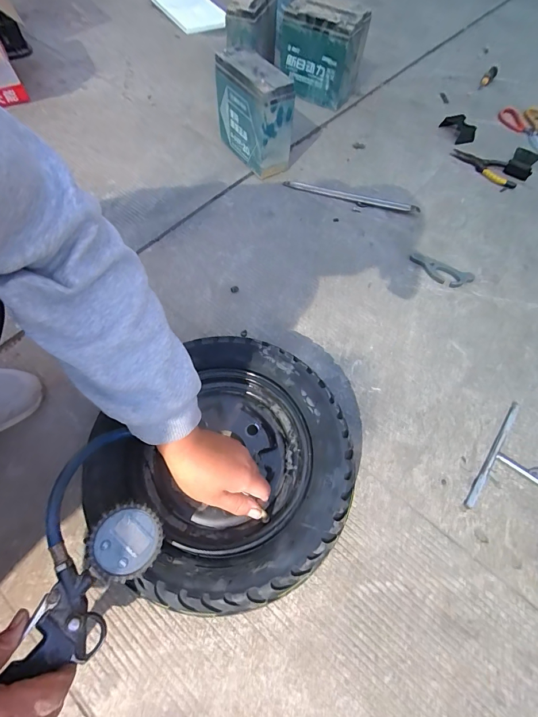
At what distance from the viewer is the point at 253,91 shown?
2.074 ft

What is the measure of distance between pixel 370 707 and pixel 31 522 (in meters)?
0.438

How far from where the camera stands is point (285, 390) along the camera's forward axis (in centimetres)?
45.8

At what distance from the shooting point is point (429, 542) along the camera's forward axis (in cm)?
43.9

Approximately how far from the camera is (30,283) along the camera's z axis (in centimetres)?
23.6

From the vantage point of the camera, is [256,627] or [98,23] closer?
[256,627]

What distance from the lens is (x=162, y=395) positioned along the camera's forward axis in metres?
0.306

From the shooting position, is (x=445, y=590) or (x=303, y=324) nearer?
(x=445, y=590)

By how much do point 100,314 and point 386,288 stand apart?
510 millimetres

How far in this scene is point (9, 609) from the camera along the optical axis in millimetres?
387

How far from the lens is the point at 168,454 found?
0.345 metres

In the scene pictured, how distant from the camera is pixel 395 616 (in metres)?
0.400

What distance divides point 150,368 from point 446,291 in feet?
1.839

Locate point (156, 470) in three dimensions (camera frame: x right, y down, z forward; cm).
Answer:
(-13.9, 13.8, 42.8)

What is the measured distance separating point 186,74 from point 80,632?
3.975 feet

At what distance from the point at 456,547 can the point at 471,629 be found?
0.272 feet

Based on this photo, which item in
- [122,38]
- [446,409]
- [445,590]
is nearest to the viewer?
[445,590]

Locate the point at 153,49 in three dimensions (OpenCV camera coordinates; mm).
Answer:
(-340, -912, 1023)

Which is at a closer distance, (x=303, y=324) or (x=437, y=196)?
(x=303, y=324)

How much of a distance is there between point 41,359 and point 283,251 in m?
0.446

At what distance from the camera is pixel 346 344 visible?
0.573 meters

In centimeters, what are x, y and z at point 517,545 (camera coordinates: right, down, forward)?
(31.6, 23.8, 44.1)

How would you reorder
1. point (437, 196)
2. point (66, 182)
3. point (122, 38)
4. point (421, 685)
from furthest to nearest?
point (122, 38), point (437, 196), point (421, 685), point (66, 182)
